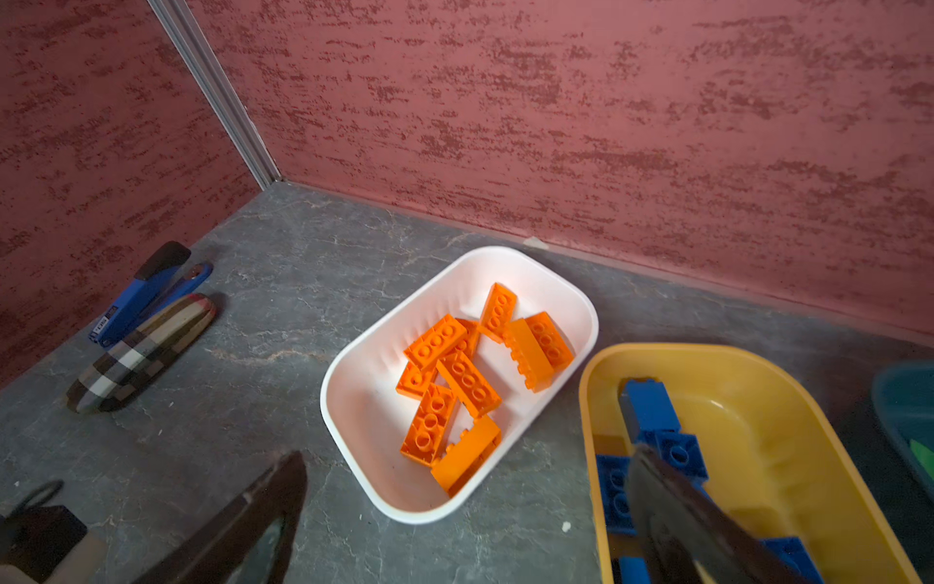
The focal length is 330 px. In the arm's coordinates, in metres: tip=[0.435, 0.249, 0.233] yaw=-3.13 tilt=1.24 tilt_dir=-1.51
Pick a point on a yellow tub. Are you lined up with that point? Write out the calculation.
Yellow tub: at (758, 364)
Spot straight below the gripper: (495, 564)
Offset right in the image ≈ 0.219 m
Offset up in the image ≈ 0.105 m
Image right, in the arm's axes = (cos(yaw), sin(yaw)) = (cos(-3.13), sin(-3.13)) = (-1.000, -0.012)
Image up, in the arm's axes = (-sin(yaw), cos(yaw)) = (0.012, -1.000)
Move = offset right * image right + offset up * image up = 0.219 * (-1.000, -0.012) + 0.105 * (0.012, -1.000) = (-0.218, -0.108) m
Target = tip + move = (0.435, 0.249) + (-0.218, -0.108) = (0.217, 0.141) m
Length of the move = sqrt((-0.218)^2 + (-0.108)^2) = 0.243 m
Lined up (within 0.02 m)? 0.243 >= 0.02, so no
